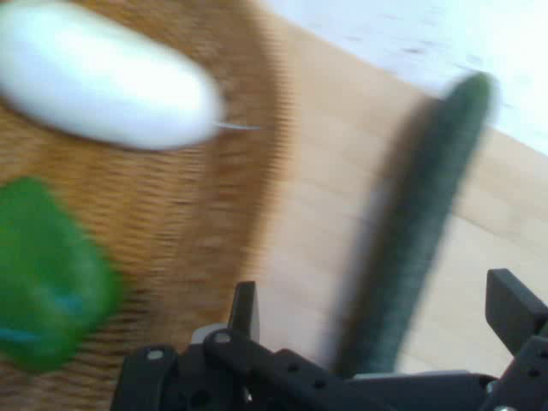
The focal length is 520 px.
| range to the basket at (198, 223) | 28 centimetres. |
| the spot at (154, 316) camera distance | 26 centimetres. |
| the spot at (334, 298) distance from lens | 31 centimetres. |
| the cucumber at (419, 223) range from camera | 29 centimetres. |
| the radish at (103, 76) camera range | 25 centimetres. |
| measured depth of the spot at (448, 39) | 36 centimetres. |
